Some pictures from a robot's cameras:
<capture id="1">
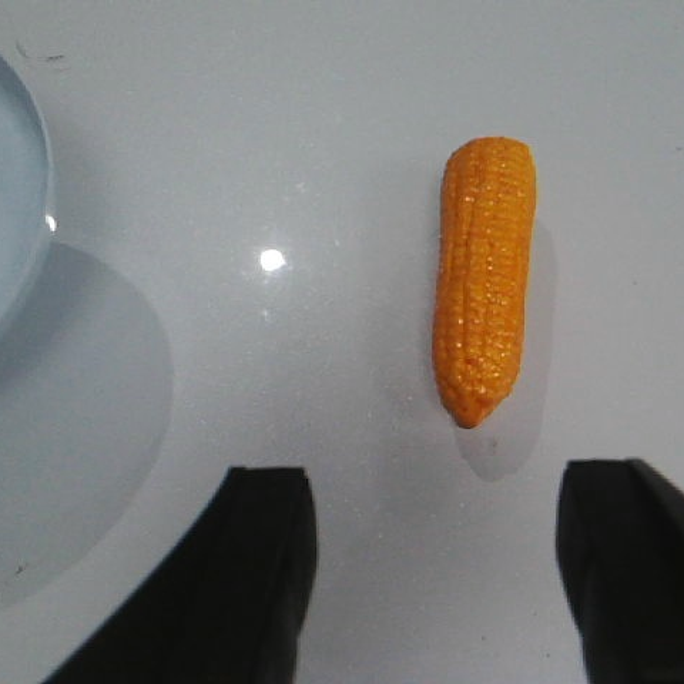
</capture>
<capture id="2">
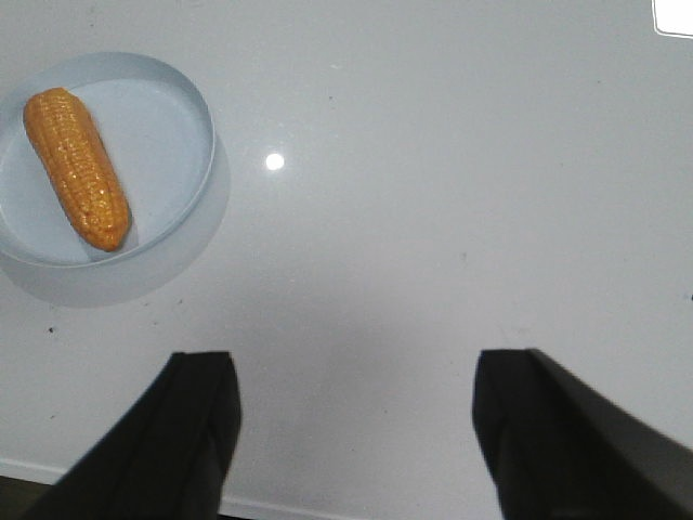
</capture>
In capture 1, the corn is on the right.
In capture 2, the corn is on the left.
